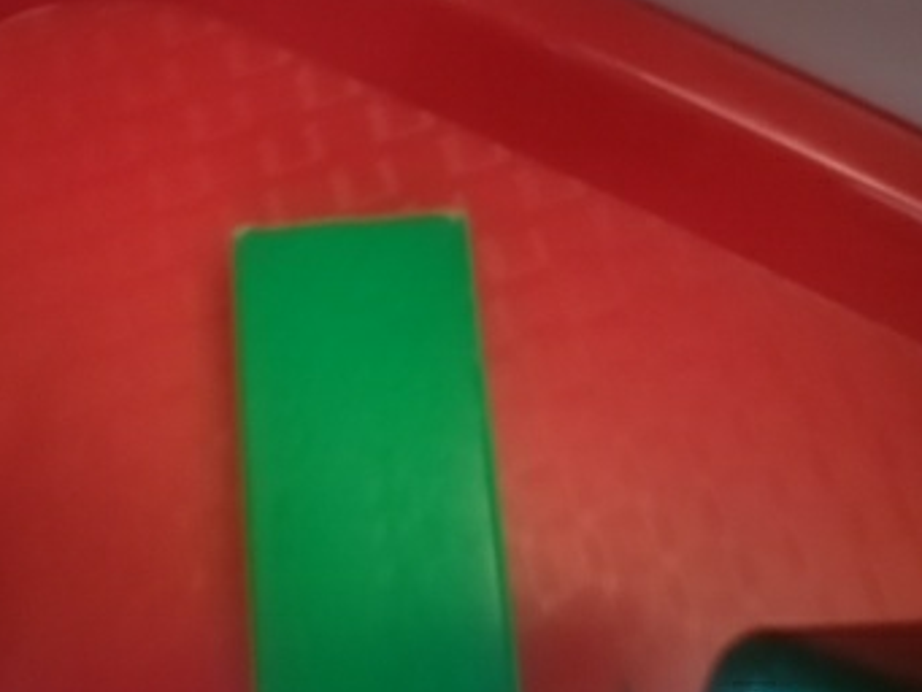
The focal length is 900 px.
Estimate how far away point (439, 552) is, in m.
0.099
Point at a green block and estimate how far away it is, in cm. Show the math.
Location: (374, 547)
Edges: (247, 496), (492, 476)
Apparent span = √((492 - 247)² + (496 - 476)²) = 246 px
Actual span ≈ 2.8 cm
Depth = focal length · actual span / apparent span = 900 · 2.8 / 246 = 10.2 cm
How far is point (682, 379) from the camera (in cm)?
11.3
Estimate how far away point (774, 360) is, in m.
0.114
